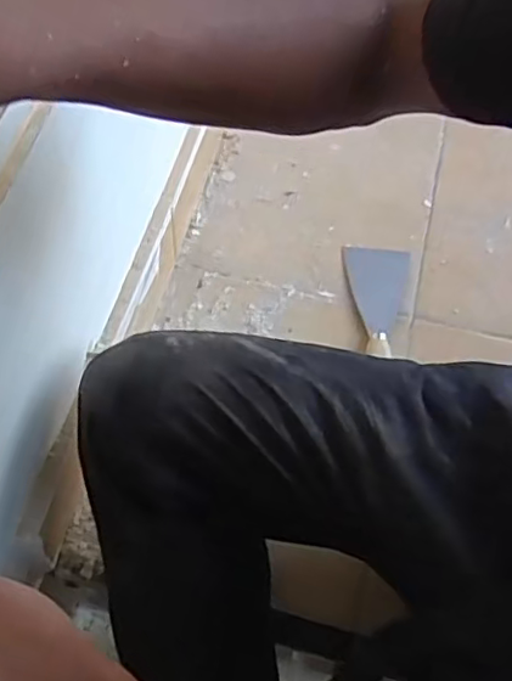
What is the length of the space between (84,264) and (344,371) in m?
0.286

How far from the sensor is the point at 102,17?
9.72 inches

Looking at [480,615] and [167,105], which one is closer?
[167,105]

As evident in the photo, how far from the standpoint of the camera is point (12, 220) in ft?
1.996

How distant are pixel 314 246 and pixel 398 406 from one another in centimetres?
34.9

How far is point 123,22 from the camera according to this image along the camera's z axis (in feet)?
0.819

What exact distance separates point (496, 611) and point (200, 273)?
0.454 metres

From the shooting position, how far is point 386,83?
0.341 metres

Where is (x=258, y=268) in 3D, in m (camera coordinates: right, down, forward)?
(0.000, -0.081, 0.773)

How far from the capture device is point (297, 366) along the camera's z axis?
0.487 meters

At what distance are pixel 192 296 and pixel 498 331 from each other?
314 mm

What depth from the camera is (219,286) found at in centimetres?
75.3

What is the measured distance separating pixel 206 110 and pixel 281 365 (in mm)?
216

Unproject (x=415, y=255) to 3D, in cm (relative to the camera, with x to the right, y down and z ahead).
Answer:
(17.1, -9.5, 78.9)

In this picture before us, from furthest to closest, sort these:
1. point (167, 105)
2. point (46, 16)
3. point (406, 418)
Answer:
1. point (406, 418)
2. point (167, 105)
3. point (46, 16)

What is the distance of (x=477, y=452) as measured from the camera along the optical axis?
47.2 centimetres

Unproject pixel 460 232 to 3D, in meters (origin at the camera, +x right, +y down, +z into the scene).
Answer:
(0.221, -0.120, 0.795)

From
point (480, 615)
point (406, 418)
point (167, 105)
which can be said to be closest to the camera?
point (167, 105)

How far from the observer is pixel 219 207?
2.640 feet

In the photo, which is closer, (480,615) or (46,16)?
(46,16)

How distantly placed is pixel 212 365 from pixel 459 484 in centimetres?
17.3

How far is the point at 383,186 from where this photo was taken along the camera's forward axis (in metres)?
0.834

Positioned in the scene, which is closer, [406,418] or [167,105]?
[167,105]
